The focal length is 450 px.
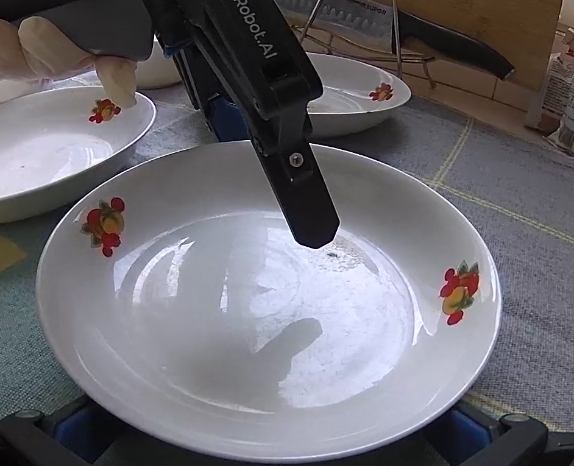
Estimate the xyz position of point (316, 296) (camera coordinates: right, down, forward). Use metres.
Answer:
(0.011, 0.024, 0.174)

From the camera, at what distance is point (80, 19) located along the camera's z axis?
6.19 inches

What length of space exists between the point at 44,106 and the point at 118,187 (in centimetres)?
20.1

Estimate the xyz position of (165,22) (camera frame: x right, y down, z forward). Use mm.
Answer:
(-48, -86, 165)

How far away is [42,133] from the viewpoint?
320 millimetres

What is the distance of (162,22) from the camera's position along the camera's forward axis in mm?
165

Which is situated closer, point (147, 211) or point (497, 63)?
point (147, 211)

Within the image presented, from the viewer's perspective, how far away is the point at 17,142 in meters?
0.308

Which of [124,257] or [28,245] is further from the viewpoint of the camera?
[28,245]

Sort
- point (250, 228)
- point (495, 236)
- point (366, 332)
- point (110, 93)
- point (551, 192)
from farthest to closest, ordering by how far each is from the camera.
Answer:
1. point (551, 192)
2. point (495, 236)
3. point (250, 228)
4. point (110, 93)
5. point (366, 332)

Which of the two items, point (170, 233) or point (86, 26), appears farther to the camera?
point (170, 233)

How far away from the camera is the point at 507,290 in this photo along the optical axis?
8.29 inches

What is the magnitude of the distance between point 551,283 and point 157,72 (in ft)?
1.220

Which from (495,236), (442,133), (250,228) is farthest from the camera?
(442,133)

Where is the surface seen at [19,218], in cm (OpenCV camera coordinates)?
(-14.6, -1.1, 21.8)

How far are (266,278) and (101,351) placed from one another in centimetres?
7.2

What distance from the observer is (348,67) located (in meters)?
0.422

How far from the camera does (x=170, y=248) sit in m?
0.193

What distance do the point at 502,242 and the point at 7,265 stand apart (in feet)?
0.892

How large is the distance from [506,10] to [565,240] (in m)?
0.260

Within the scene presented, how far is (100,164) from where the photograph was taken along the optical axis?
220 millimetres

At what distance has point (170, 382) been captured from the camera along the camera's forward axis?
139mm

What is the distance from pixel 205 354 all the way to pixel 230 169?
0.342 feet
